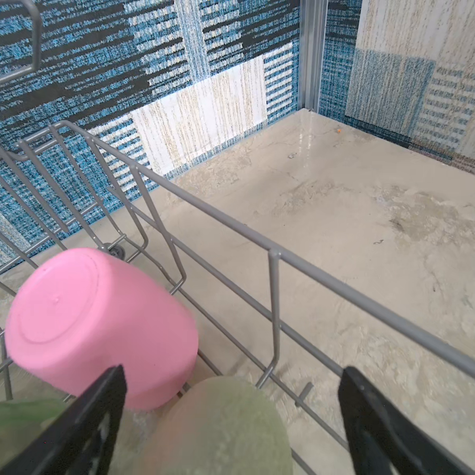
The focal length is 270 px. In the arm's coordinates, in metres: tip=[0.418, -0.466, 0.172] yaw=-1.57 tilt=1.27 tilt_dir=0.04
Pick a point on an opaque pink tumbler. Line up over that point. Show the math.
Opaque pink tumbler: at (93, 317)
Going straight down, the gripper lands at: (256, 457)
Gap right in the image ≈ -0.062 m
Gap up in the image ≈ 0.030 m
Image right, in the arm's axes = (cos(yaw), sin(yaw)) = (cos(-1.57), sin(-1.57)) = (0.001, -1.000)
Image up, in the arm's axes = (-sin(yaw), cos(yaw)) = (1.000, 0.001)
Move = gap right × image right + gap up × image up = -0.062 × (0.001, -1.000) + 0.030 × (1.000, 0.001) = (0.030, 0.062) m
New position = tip + move = (0.418, -0.466) + (0.030, 0.062) = (0.448, -0.404) m
Distance to move = √(0.030² + 0.062²) = 0.069 m
Lined up before the move (within 0.02 m)? 0.069 ≥ 0.02, so no
